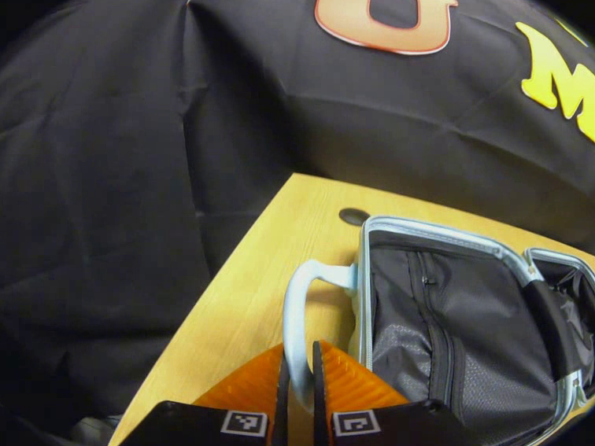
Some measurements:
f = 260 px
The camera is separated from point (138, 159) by 452 mm.
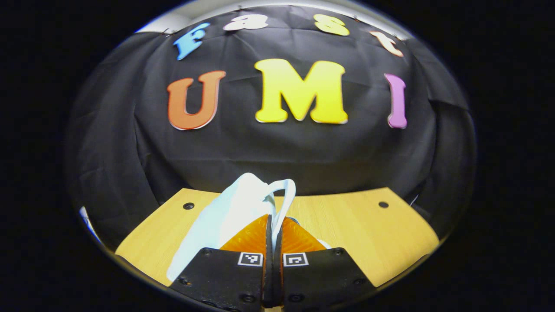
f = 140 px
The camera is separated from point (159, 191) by 598 mm.
